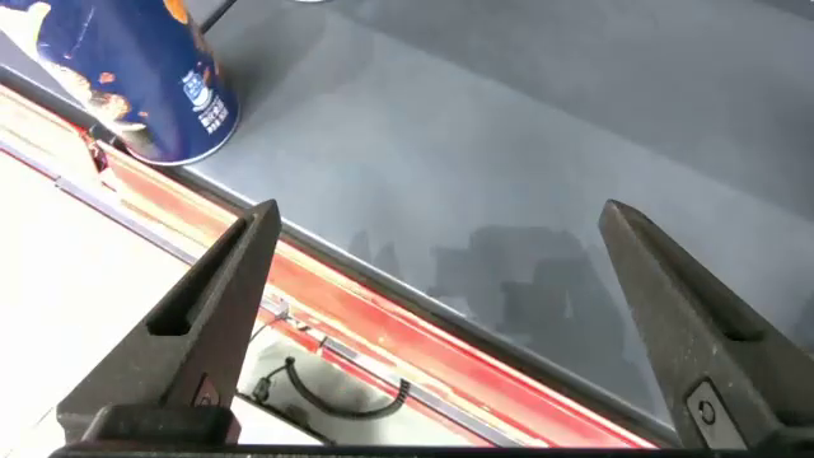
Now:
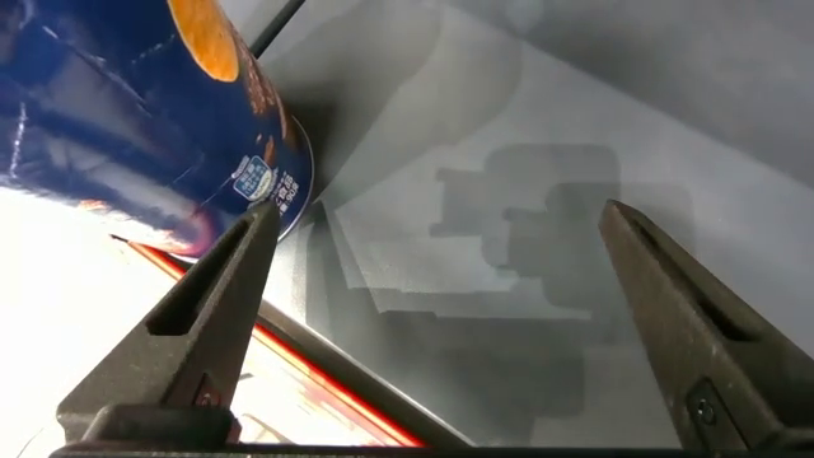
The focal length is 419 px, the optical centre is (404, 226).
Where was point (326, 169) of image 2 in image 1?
[249, 106]
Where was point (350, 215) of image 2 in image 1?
[263, 133]
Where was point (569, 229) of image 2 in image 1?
[399, 133]
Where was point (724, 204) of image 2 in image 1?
[492, 115]
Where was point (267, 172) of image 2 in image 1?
[205, 88]
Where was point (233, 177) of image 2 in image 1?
[183, 81]
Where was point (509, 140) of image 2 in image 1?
[364, 87]
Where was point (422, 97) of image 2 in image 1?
[311, 66]
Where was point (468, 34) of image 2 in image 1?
[340, 30]
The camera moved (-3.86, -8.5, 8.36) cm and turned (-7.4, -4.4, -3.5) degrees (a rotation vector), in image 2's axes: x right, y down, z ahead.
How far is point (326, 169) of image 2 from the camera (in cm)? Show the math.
Match in image 1: (249, 106)
Lens distortion: small
With the camera's turn undone = (249, 106) rotated by (7.4, 4.4, 3.5) degrees = (288, 40)
Parallax in y = 40 - 169 = -129 px
Pixels from centre = 40 - 226 = -186 px
Depth = (focal length * move down - pixels from centre * move ahead) / parallax = (419 * (-8.5) - (-186) * 8.36) / (-129) = (-3561.5 - (-1554.96)) / (-129) = -2006.54 / (-129) = 15.6 cm
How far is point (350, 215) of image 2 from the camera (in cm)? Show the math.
Match in image 1: (263, 133)
Lens distortion: small
With the camera's turn undone = (263, 133) rotated by (7.4, 4.4, 3.5) degrees = (301, 69)
Parallax in y = 69 - 215 = -146 px
Pixels from centre = 69 - 226 = -157 px
Depth = (focal length * move down - pixels from centre * move ahead) / parallax = (419 * (-8.5) - (-157) * 8.36) / (-146) = (-3561.5 - (-1312.52)) / (-146) = -2248.98 / (-146) = 15.4 cm
